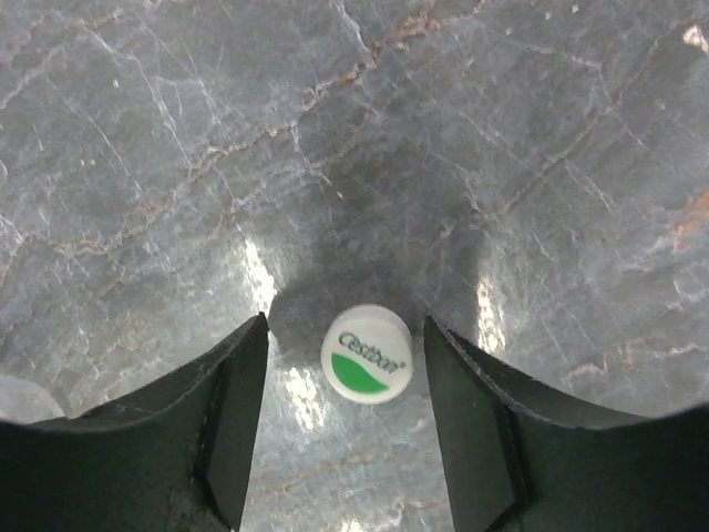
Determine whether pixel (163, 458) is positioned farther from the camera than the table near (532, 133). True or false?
False.
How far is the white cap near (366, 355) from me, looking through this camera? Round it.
15 cm.
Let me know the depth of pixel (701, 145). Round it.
13 cm.
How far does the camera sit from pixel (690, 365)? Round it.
15 cm.
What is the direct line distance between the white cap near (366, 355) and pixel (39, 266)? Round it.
13 cm.
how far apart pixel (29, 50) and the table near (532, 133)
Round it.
17 cm.
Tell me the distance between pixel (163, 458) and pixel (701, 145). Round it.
17 cm.
